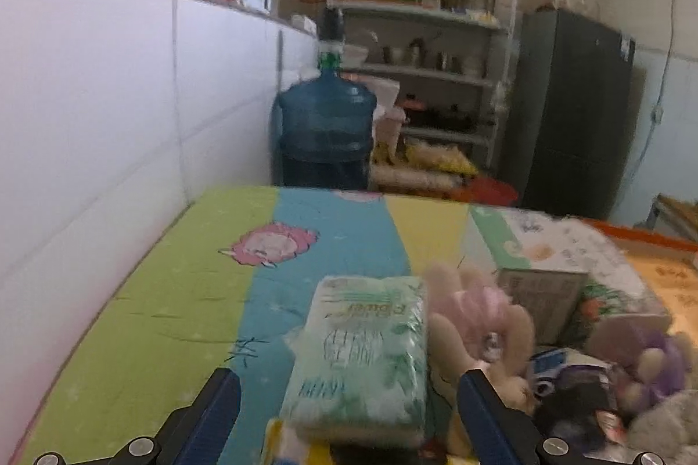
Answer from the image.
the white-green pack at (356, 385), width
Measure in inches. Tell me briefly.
The estimated width of the white-green pack at (356, 385) is 2.1 inches.

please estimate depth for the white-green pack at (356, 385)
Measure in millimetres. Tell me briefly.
The camera sees the white-green pack at (356, 385) at a depth of 129 millimetres.

